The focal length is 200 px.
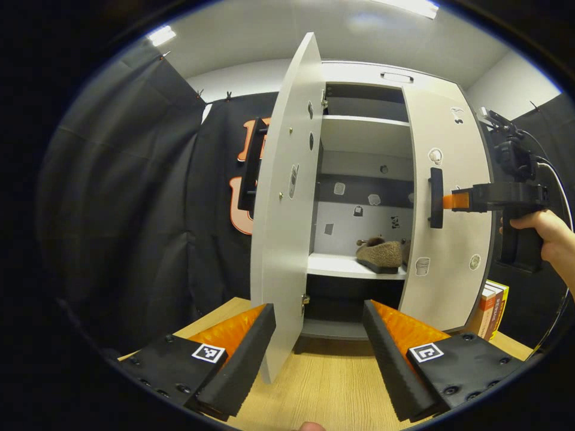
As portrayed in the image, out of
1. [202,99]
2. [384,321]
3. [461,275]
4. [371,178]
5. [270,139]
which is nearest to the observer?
[384,321]

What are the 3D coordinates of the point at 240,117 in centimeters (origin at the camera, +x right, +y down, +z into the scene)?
(-31.7, -68.4, 103.3)

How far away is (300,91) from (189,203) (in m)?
0.917

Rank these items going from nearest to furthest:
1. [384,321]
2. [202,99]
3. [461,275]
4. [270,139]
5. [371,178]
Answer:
[384,321] < [270,139] < [461,275] < [371,178] < [202,99]

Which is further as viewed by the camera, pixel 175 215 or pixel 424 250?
pixel 175 215

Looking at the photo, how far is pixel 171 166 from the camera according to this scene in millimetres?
877

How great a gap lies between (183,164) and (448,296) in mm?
1301

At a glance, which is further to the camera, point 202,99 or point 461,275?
point 202,99

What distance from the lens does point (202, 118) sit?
1032 mm

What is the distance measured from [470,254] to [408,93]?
55.2 cm

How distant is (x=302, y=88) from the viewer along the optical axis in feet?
0.856

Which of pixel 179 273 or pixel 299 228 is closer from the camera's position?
pixel 299 228

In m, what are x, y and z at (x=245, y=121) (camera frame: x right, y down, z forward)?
(-0.274, -0.638, 1.024)

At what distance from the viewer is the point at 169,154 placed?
0.848 m

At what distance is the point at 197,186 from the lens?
0.993 m

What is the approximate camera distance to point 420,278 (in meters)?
0.343

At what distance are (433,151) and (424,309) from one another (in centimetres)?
45.7

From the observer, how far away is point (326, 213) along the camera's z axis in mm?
720

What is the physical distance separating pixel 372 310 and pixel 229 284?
1.057 m

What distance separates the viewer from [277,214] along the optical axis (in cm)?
23.7

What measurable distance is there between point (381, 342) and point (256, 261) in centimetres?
15.6

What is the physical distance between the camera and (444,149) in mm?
342

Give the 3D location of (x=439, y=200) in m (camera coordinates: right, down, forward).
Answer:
(0.318, -0.037, 0.313)
